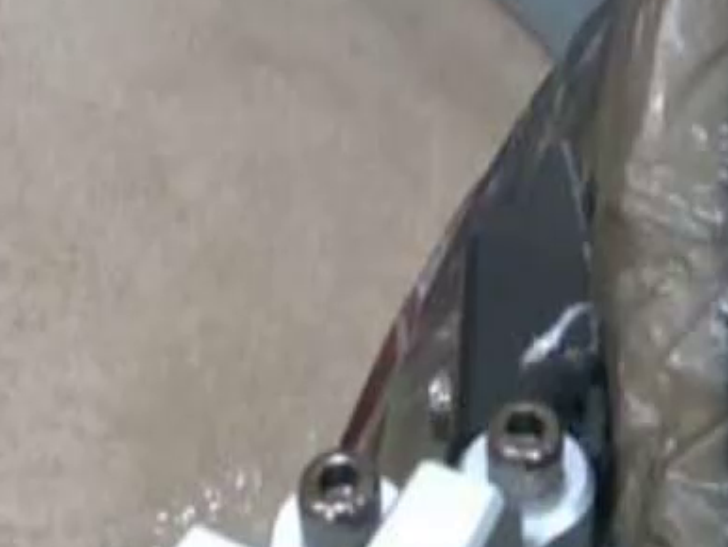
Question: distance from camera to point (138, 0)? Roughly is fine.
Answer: 29 in

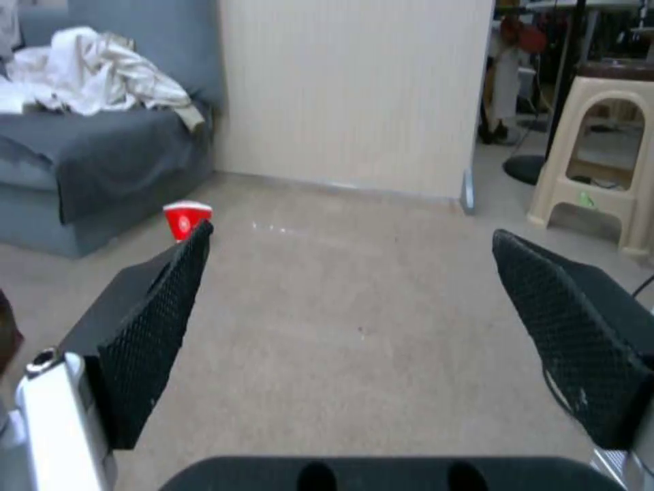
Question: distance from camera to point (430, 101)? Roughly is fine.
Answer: 52 in

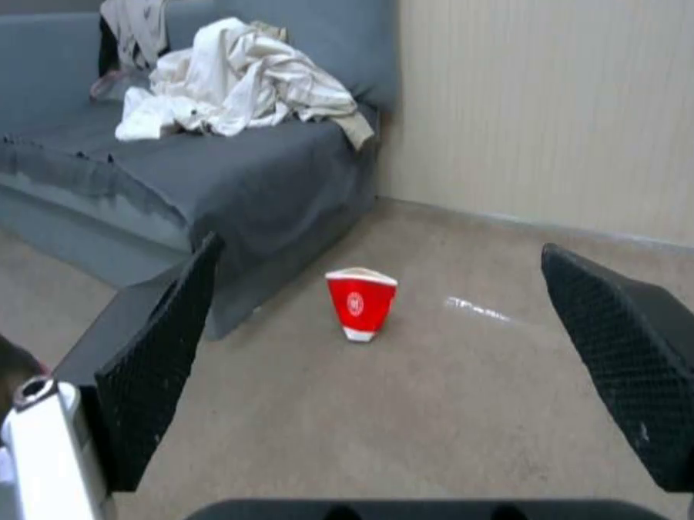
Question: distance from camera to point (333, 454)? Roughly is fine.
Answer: 23 in

